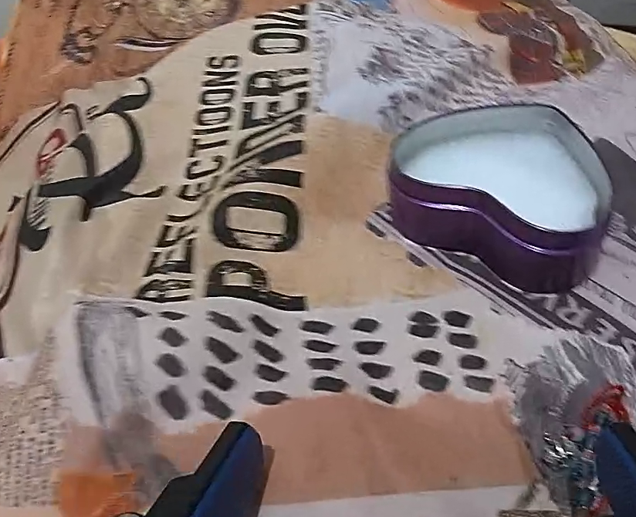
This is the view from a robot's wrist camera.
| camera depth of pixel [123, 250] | 7.7 inches. |
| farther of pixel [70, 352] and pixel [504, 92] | Pixel [504, 92]. |
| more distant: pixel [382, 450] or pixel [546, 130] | Pixel [546, 130]. |
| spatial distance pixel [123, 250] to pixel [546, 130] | 8.1 inches. |
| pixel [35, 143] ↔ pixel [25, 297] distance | 10.9 inches. |
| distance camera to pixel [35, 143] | 15.4 inches. |
